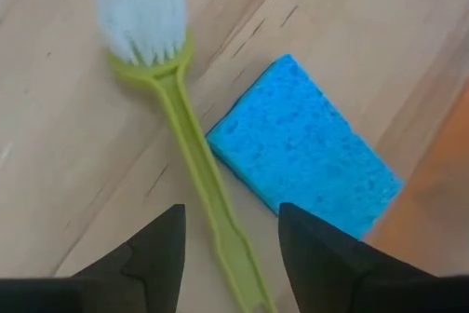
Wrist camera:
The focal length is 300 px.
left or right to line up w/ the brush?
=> left
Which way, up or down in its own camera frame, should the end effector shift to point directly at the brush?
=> up
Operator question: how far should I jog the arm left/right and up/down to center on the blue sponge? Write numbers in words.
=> right by three centimetres, then up by one centimetre
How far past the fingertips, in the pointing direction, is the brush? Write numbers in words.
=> three centimetres
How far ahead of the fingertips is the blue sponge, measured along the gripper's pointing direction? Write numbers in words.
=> six centimetres
